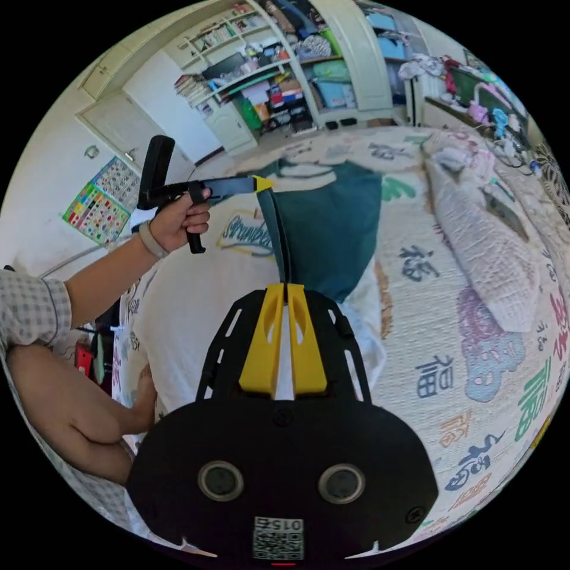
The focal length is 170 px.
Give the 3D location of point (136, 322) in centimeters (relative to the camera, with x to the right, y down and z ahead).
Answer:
(-41.2, 9.5, 35.1)

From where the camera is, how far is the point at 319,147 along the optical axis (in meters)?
0.330

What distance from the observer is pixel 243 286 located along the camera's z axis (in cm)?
24.2

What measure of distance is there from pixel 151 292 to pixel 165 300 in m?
0.096

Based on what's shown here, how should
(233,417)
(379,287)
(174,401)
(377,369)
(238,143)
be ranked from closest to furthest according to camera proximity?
(233,417)
(377,369)
(379,287)
(174,401)
(238,143)

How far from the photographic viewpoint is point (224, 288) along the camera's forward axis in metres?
0.254

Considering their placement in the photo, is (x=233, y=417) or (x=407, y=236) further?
(x=407, y=236)

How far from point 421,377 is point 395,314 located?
7.5 cm

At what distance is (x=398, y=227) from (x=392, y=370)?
18.3 cm

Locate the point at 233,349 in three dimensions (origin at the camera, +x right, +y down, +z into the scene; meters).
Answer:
(-0.023, 0.028, 0.071)

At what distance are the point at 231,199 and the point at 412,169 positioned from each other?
394 millimetres

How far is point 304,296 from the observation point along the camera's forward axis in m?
0.102

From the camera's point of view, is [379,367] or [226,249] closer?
[379,367]

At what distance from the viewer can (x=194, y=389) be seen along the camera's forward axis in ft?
0.683

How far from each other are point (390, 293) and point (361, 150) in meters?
0.334

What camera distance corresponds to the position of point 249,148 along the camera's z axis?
4.507ft

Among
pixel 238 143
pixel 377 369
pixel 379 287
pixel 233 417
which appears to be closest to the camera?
pixel 233 417

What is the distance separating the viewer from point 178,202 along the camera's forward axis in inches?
7.00

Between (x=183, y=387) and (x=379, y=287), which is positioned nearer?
(x=379, y=287)

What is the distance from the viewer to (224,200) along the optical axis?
14.44 inches

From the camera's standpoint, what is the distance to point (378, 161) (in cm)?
24.5

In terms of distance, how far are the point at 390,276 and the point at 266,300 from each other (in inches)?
6.24

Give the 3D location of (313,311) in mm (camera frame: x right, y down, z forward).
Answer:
(16, 13, 91)
